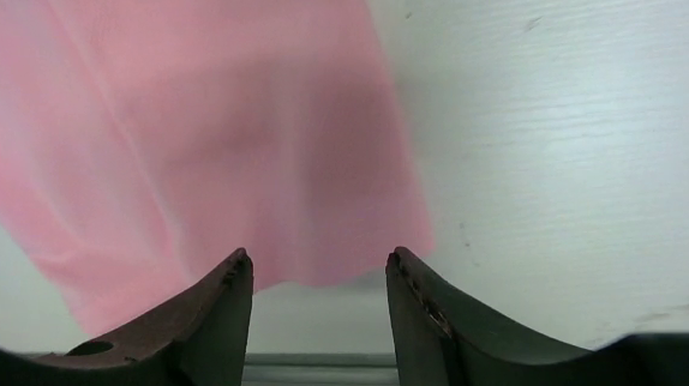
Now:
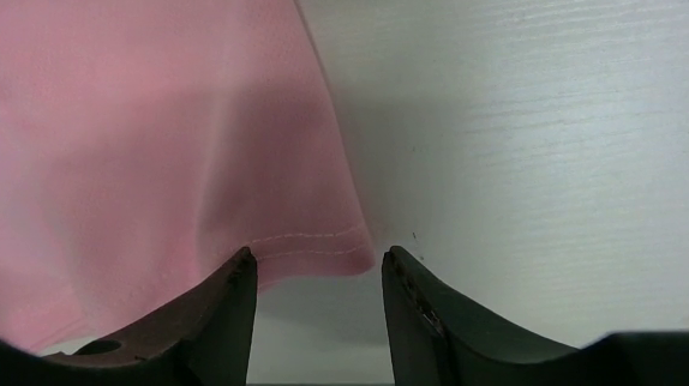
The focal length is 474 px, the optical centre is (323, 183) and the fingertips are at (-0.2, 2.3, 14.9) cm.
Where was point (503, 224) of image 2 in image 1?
[537, 216]
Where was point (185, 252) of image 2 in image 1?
[271, 230]
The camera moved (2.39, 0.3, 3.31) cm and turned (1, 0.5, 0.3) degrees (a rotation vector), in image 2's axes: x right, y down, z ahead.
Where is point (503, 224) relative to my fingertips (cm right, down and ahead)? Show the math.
In image 1: (537, 216)
Lens distortion: small
Corrected for the turn = (537, 216) rotated by (-1, -0.5, -0.3) degrees = (533, 223)
Disparity in x = 533 - 503 = 30 px
Pixels from centre = 533 - 323 = 210 px
Depth = (focal length * move right - pixels from centre * move ahead) / disparity = (474 * 2.39 - 210 * 3.31) / 30 = (1132.86 - 695.1) / 30 = 437.76 / 30 = 14.6 cm
Right of the camera = (x - centre x) * depth / focal length = (503 - 323) * 14.6 / 474 = 5.5 cm
Down from the camera = (y - centre y) * depth / focal length = (224 - 183) * 14.6 / 474 = 1.3 cm
Offset = (right, down, depth) - fingertips = (5.5, 1.3, 14.6) - (-0.2, 2.3, 14.9) = (5.7, -1.0, -0.3) cm
Between the fingers? no
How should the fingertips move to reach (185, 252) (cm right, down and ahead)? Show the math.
In image 1: (271, 230)
Lens distortion: small
Corrected for the turn = (271, 230) rotated by (-1, -0.5, -0.3) degrees = (267, 239)
Disparity in x = 267 - 185 = 82 px
Pixels from centre = 267 - 323 = -56 px
Depth = (focal length * move right - pixels from centre * move ahead) / disparity = (474 * 2.39 - (-56) * 3.31) / 82 = (1132.86 - (-185.36)) / 82 = 1318.22 / 82 = 16.1 cm
Right of the camera = (x - centre x) * depth / focal length = (185 - 323) * 16.1 / 474 = -4.7 cm
Down from the camera = (y - centre y) * depth / focal length = (252 - 183) * 16.1 / 474 = 2.3 cm
Offset = (right, down, depth) - fingertips = (-4.7, 2.3, 16.1) - (-0.2, 2.3, 14.9) = (-4.5, 0.0, 1.2) cm
Between the fingers? maybe
